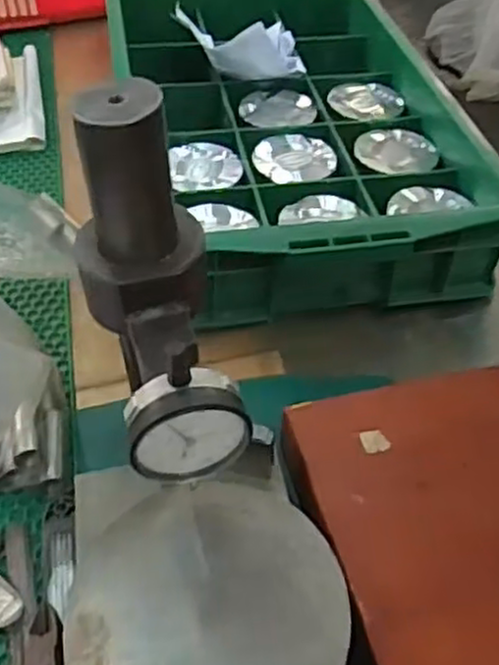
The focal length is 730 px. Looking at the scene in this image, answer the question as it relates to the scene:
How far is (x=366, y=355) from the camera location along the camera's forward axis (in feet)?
2.013

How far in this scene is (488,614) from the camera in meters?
0.428

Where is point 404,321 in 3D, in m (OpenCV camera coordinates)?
(0.128, -0.010, 0.614)

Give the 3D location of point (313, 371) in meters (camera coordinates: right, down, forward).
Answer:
(0.053, 0.031, 0.614)

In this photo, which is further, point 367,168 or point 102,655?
point 367,168

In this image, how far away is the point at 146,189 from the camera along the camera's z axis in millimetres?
344

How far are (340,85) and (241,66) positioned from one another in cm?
12.1

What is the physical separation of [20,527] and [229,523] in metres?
0.165

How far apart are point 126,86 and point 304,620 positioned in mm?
275

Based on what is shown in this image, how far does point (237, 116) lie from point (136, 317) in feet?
1.381

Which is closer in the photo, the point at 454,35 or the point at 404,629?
the point at 404,629

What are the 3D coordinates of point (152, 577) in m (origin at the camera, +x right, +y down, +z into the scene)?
(-0.052, 0.130, 0.410)

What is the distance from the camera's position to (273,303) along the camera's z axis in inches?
23.25

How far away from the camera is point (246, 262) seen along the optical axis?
1.836ft

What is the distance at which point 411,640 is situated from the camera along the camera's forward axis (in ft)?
1.365

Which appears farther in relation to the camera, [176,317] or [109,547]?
[109,547]

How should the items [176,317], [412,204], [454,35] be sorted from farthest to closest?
[454,35] > [412,204] > [176,317]

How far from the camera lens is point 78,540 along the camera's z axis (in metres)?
0.456

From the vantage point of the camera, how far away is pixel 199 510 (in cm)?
43.8

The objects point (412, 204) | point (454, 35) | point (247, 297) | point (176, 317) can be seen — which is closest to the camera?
point (176, 317)

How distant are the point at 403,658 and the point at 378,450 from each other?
0.398 feet

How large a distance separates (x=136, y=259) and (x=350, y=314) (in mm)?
302

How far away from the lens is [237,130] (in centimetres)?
70.7
